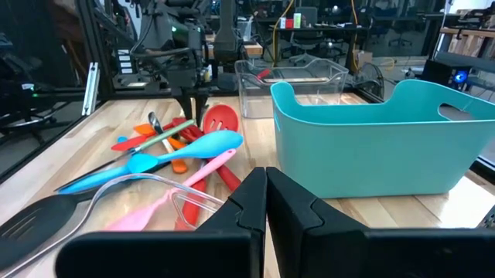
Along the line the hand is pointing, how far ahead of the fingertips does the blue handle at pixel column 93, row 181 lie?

8.1 inches.

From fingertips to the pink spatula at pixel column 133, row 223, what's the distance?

9.6 inches.

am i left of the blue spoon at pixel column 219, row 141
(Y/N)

N.

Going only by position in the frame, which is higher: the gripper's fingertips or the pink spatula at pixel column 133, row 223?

The gripper's fingertips.

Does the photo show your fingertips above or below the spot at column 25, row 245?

Above.

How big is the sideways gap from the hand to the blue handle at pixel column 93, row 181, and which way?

Left 8.7 inches.

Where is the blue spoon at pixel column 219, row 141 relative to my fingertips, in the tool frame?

Left 2.1 inches, down 3.5 inches, forward 10.8 inches.

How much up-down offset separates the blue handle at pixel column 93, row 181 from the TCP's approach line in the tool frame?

Down 4.8 inches.

